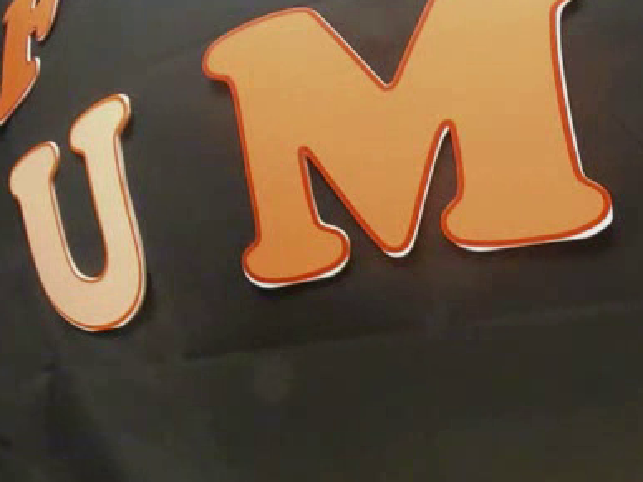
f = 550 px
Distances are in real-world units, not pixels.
The vector from point [262, 131] to point [342, 260] has a length of 16 centimetres.
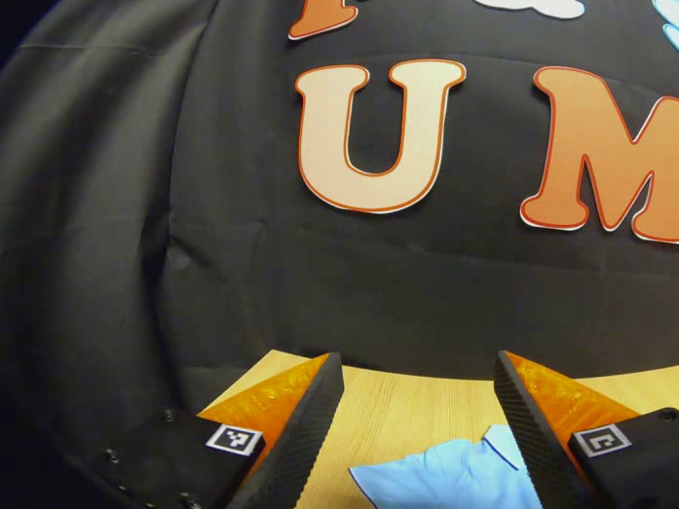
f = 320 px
The vector from point [473, 468] to point [386, 198] has a length of 54 centimetres.
